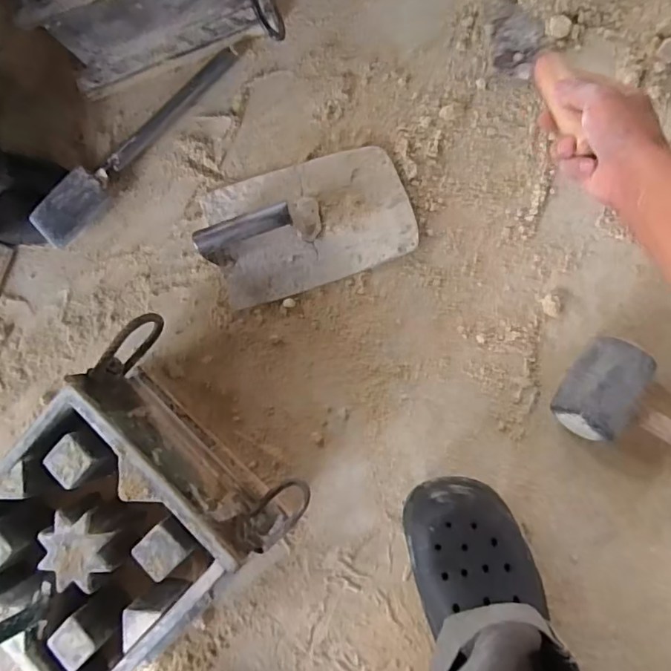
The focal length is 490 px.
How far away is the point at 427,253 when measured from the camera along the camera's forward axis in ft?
1.81

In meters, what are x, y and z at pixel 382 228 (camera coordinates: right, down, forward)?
(0.053, -0.119, 0.551)

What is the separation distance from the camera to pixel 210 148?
0.58 metres

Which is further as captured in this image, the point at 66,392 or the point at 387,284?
the point at 387,284

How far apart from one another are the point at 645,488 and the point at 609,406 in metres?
0.12

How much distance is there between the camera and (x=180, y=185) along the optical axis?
1.935 feet

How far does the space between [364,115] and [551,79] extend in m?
0.20

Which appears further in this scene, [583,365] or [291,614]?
[291,614]

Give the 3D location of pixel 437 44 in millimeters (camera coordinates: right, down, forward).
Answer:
(115, -326, 555)

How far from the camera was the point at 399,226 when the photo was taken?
1.790ft

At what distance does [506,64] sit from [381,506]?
0.50 meters

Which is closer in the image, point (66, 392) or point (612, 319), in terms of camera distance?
point (66, 392)

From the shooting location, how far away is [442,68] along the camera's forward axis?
0.55 metres

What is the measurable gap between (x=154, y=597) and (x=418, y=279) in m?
0.42

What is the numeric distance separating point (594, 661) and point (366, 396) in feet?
1.17

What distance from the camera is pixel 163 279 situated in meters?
0.59

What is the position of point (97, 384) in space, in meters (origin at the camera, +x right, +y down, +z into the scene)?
(-0.242, 0.050, 0.503)

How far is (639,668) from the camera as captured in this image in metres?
0.50

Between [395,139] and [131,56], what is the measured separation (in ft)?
1.07

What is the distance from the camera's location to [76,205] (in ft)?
1.92

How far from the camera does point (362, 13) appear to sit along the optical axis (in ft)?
1.86
